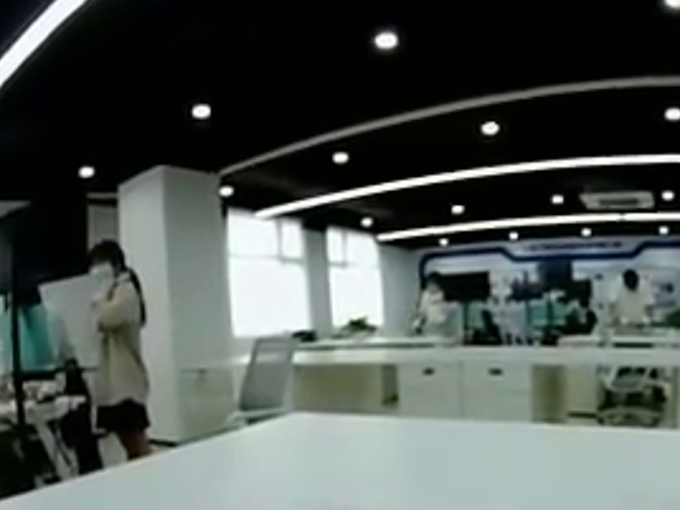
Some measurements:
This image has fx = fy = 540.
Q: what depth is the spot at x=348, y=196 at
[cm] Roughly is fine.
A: Its depth is about 544 centimetres.
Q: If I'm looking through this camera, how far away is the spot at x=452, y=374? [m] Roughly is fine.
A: That's 2.80 metres.
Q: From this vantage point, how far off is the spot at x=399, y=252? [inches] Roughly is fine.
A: Maybe 229 inches.
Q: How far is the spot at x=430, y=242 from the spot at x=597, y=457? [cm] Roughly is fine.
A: Around 527 centimetres, point to point.
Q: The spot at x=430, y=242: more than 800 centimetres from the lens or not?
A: nope
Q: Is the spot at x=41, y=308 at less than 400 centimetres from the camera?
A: yep
